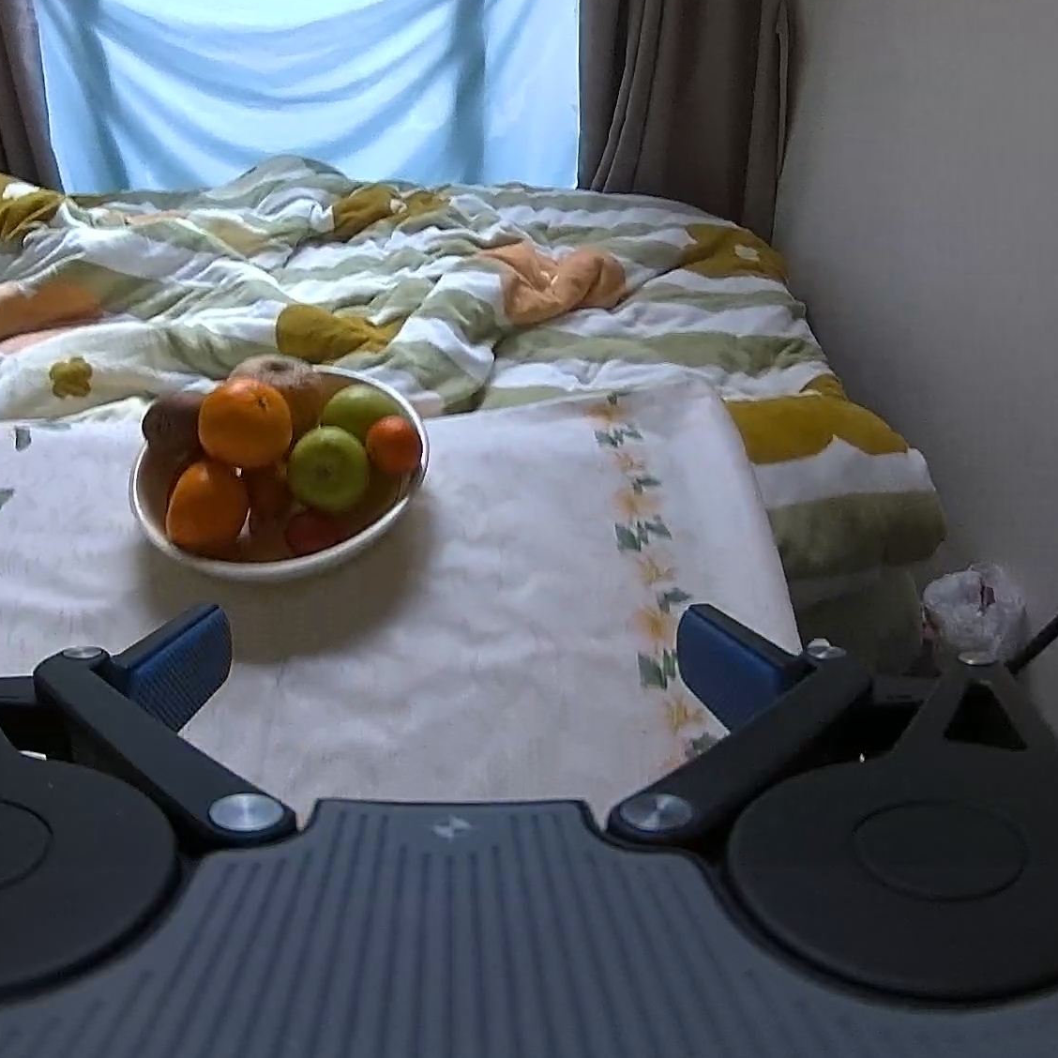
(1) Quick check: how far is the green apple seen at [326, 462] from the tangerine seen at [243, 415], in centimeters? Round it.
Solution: 6 centimeters
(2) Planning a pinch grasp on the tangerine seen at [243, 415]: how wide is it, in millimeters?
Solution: 56 millimeters
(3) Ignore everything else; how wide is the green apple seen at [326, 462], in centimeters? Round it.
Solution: 5 centimeters
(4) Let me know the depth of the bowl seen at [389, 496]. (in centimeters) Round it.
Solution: 43 centimeters
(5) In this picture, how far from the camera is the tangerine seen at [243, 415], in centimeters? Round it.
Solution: 39 centimeters
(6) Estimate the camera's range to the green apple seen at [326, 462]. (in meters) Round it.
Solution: 0.41 meters
